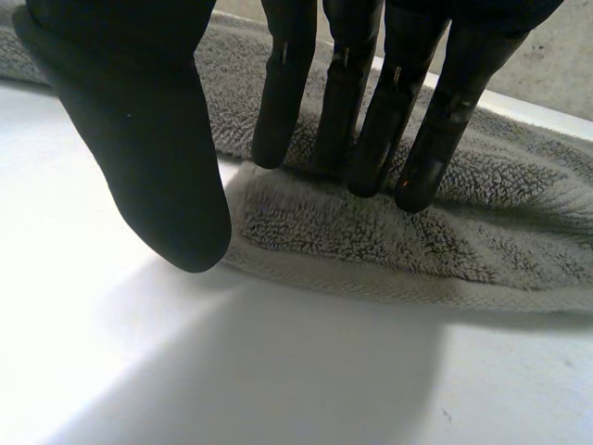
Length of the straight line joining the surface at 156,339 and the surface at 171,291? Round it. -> around 2 centimetres
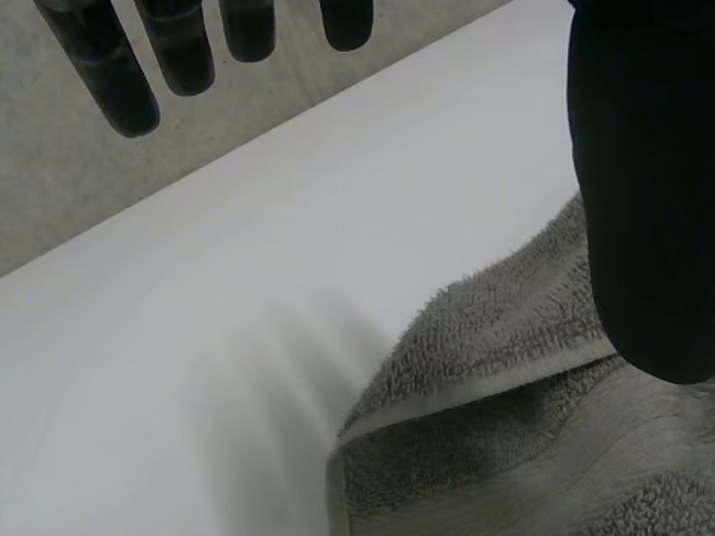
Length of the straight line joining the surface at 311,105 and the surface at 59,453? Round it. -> around 45 centimetres
